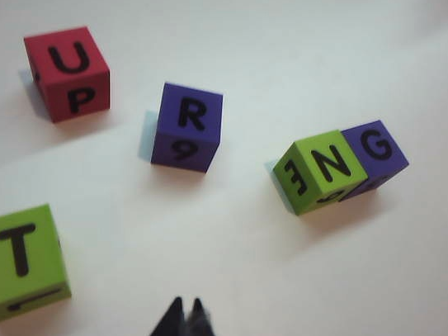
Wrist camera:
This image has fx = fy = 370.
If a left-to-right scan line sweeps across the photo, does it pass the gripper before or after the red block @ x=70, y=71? after
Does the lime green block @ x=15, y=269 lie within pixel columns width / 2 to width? no
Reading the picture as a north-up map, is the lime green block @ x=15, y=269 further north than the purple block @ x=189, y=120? no
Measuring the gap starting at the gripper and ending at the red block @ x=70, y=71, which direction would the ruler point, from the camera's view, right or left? left
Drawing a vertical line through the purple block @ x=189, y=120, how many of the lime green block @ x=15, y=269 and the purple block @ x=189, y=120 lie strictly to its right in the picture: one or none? none
